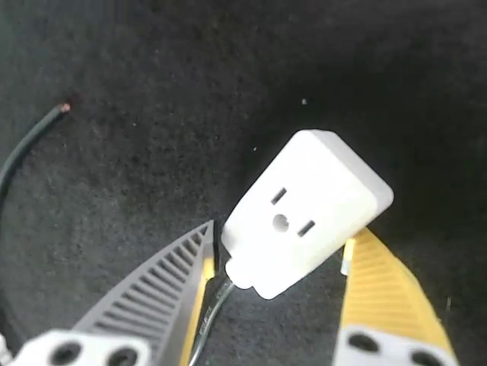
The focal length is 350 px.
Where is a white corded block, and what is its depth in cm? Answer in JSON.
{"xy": [318, 194], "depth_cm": 9.8}
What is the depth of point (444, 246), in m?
0.111
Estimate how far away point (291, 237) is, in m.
0.106
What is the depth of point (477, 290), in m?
0.112
